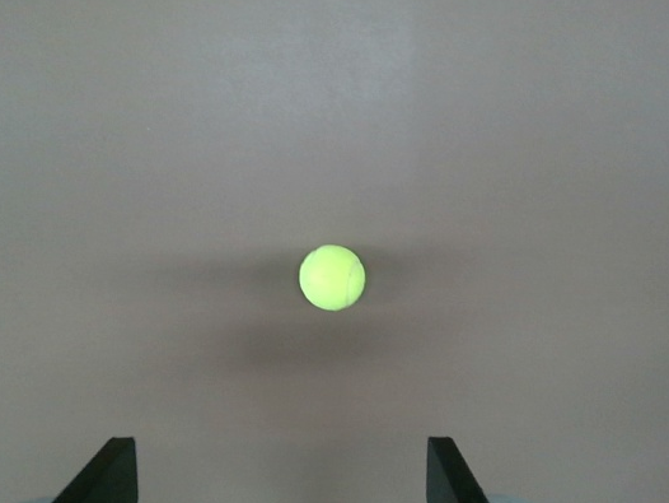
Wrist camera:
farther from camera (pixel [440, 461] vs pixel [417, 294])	pixel [417, 294]
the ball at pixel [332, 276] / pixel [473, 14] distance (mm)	288
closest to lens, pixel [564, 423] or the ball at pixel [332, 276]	ball at pixel [332, 276]
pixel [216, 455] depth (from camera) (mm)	571
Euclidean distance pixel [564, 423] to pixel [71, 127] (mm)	632
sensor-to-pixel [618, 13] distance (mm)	489
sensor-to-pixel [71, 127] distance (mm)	489
